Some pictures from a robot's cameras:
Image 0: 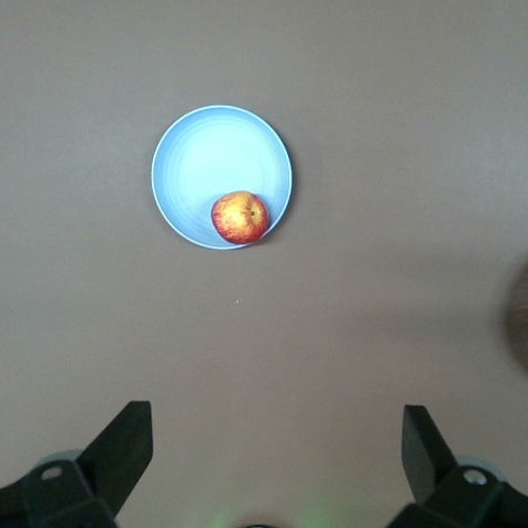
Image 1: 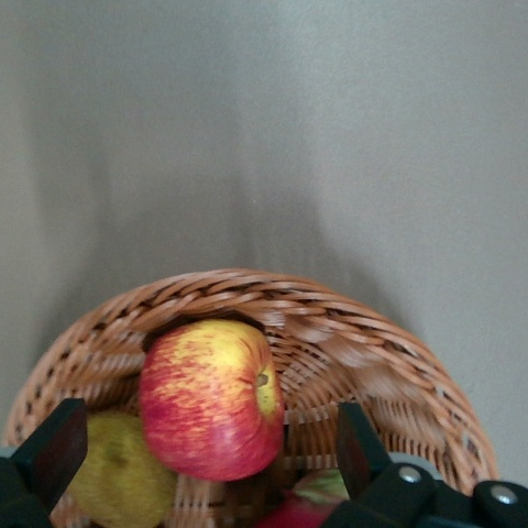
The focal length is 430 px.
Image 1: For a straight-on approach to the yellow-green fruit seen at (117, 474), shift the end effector 5cm to the left and 4cm down.
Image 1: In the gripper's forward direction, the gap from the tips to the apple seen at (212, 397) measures 1cm.
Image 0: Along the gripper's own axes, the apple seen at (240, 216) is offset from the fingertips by 8cm to the left, 10cm up and 42cm forward.
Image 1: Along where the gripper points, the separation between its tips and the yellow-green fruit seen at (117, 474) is 3cm.
